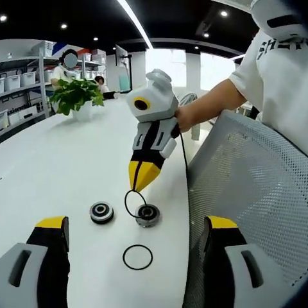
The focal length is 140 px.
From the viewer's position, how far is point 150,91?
18.8cm

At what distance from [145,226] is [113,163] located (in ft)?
0.72

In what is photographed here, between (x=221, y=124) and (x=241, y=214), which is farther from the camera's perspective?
(x=221, y=124)

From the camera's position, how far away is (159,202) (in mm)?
258

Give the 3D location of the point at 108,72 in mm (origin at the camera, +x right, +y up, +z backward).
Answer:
(-1824, 3437, -4753)

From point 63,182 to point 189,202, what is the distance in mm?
313

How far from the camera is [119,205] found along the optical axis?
24.5cm

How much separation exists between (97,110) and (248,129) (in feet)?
3.87

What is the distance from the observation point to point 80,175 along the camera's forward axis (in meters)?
0.31

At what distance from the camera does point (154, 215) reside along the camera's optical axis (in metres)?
0.21

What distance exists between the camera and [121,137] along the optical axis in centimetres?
54.3

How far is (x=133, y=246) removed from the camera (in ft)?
0.57

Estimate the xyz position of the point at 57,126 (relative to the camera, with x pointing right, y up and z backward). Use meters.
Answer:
(-0.619, 0.182, -0.706)

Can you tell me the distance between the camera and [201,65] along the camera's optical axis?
450.1 cm

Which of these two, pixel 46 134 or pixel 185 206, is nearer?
pixel 185 206

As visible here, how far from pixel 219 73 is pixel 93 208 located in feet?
20.47

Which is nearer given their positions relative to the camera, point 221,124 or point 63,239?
point 63,239
